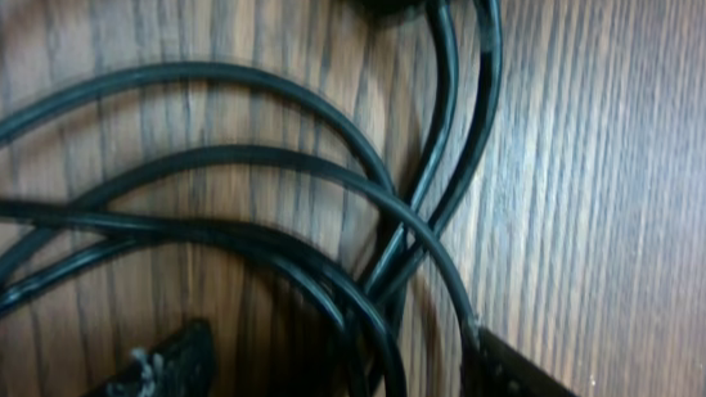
(1) Please tell me the depth of the spot at (x=31, y=143) as seen from the camera. Give it in cm. No need to be exact.
Solution: Depth: 8 cm.
(2) Please verify whether the lens is less than 14 cm from the spot at (x=197, y=73). Yes or no?
Solution: Yes.
(3) Given the spot at (x=651, y=168) and the spot at (x=390, y=109), return the one farther from the camera.
Solution: The more distant is the spot at (x=651, y=168).
(4) In this picture, how far from the camera is the spot at (x=664, y=34)? Give it in cm. No need to be exact.
Solution: The camera is 13 cm from the spot at (x=664, y=34).
(5) Need depth of the spot at (x=221, y=316) from the camera. Give it in cm. No need to be exact.
Solution: Estimated at 10 cm.
